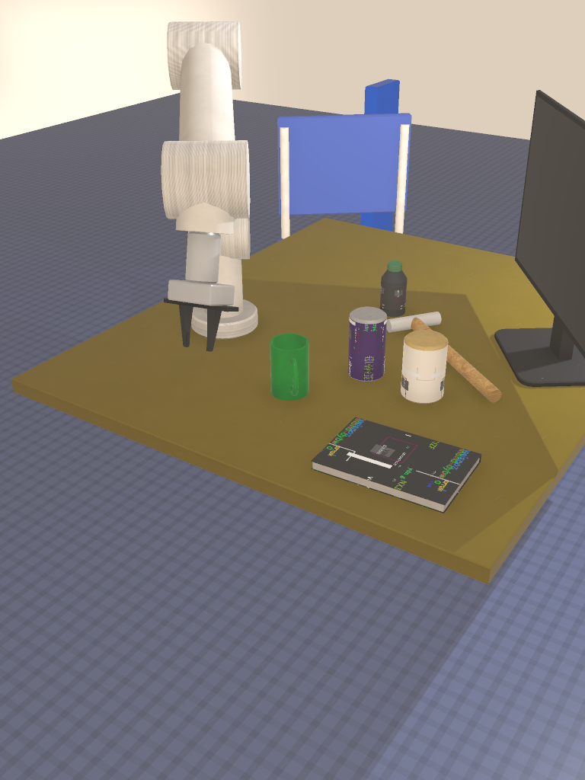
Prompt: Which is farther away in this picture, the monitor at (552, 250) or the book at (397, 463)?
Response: the monitor

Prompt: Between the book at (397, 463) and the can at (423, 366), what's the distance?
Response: around 0.21 m

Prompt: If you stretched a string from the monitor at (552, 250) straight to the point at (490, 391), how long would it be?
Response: around 0.31 m

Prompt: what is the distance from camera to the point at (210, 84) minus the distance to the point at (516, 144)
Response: around -4.47 m

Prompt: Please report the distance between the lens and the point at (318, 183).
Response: around 2.79 m

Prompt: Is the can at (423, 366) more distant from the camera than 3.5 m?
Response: nope

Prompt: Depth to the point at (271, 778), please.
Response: around 1.64 m

